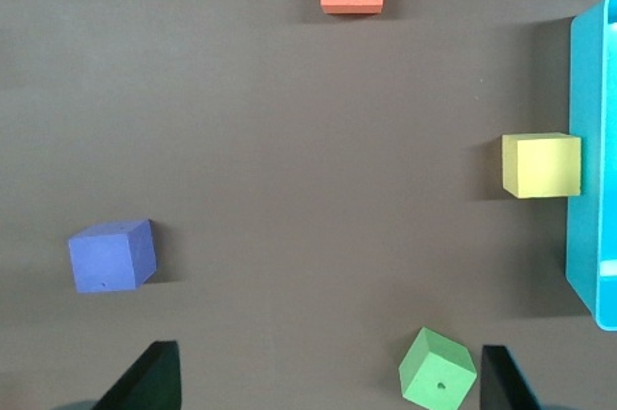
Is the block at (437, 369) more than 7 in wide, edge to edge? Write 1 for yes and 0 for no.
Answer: 0
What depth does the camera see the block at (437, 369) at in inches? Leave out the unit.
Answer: 21.4
